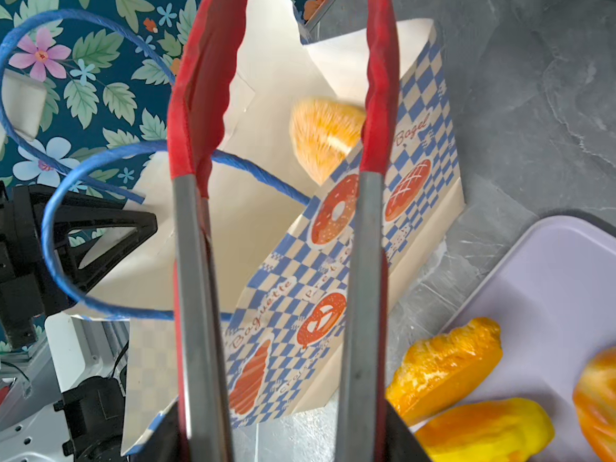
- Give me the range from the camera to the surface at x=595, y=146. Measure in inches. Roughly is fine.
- 15in.
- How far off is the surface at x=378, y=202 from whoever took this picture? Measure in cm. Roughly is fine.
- Depth: 8cm.
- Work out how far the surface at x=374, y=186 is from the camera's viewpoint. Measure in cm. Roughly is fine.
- Approximately 8cm.
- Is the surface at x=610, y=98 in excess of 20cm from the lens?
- yes
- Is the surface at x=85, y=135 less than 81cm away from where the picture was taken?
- yes
